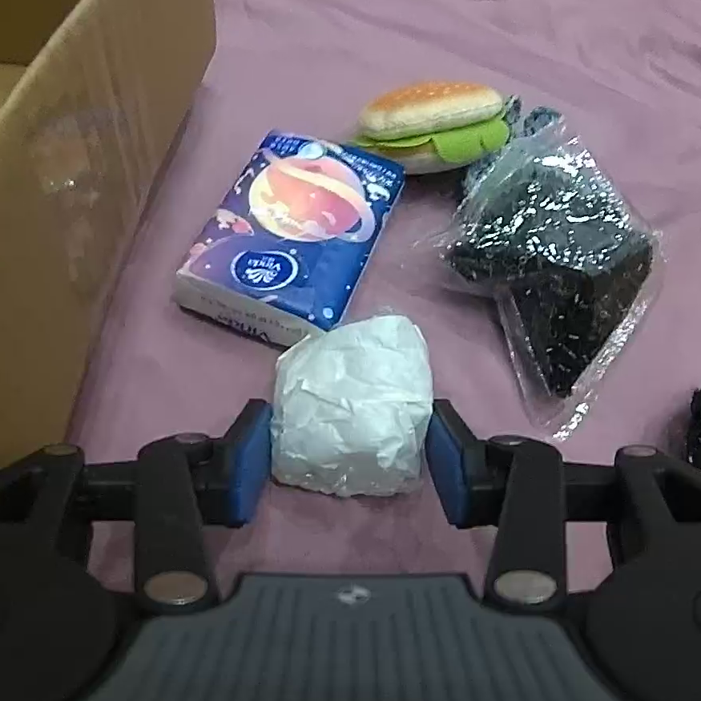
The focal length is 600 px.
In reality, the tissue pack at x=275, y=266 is 4.7 cm wide.
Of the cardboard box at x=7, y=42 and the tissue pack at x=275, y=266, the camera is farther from the cardboard box.
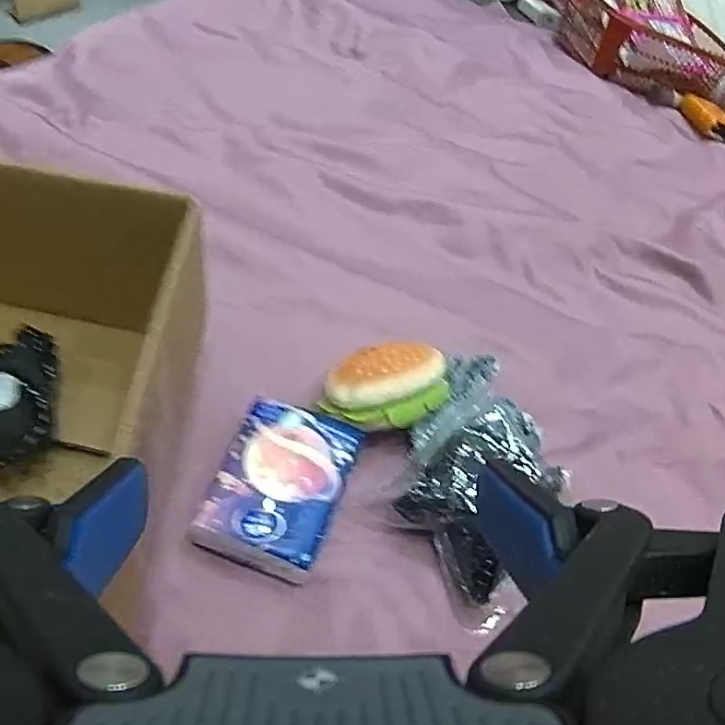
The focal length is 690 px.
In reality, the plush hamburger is 5.2 cm wide.
